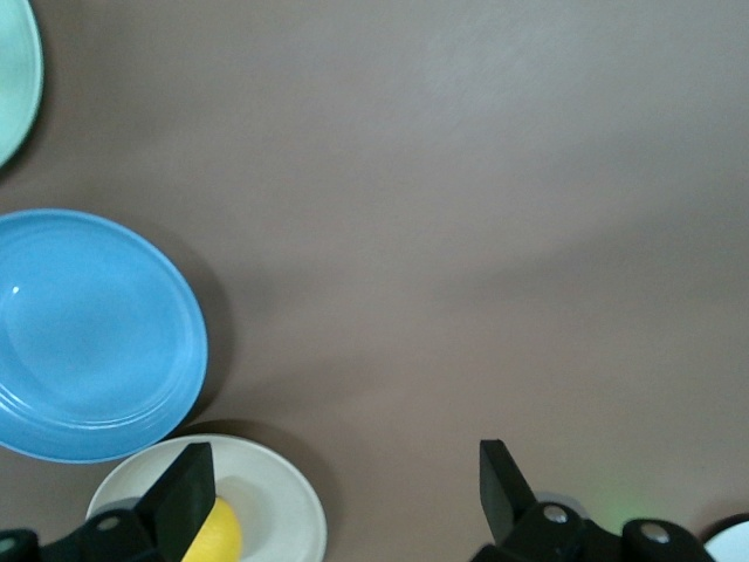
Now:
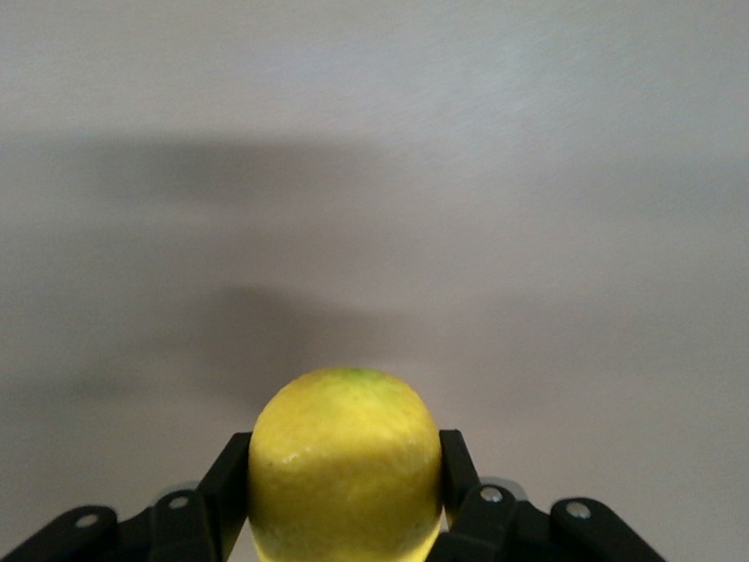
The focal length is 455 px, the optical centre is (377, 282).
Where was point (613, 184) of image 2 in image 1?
out of view
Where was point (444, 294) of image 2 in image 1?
[685, 35]
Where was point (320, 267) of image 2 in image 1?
[598, 39]
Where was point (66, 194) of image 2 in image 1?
[429, 30]
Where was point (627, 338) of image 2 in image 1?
out of view
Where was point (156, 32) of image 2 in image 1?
out of view
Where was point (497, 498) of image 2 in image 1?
on the gripper
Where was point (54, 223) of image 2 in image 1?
[422, 54]
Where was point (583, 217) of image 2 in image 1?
out of view
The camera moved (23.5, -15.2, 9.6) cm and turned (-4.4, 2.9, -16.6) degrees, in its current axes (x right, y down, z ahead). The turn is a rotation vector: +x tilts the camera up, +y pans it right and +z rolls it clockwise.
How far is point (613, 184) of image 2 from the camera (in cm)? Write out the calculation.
Same point in image 1: out of view, so can't triangulate
Depth by eye ≈ 23.8 cm
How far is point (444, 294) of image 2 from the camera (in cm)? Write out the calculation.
Same point in image 1: (685, 35)
Lens distortion: small
Without the rotation = (685, 35) rotated by (4.4, -2.9, 16.6) degrees = (725, 96)
Shift in x = 725 - 444 = 281 px
Pixels from centre = 725 - 377 = 348 px
Depth = (focal length · move right - pixels from centre · move ahead) / shift = (455 · 23.5 - 348 · 9.6) / 281 = (10692.5 - 3340.8) / 281 = 7351.7 / 281 = 26.2 cm
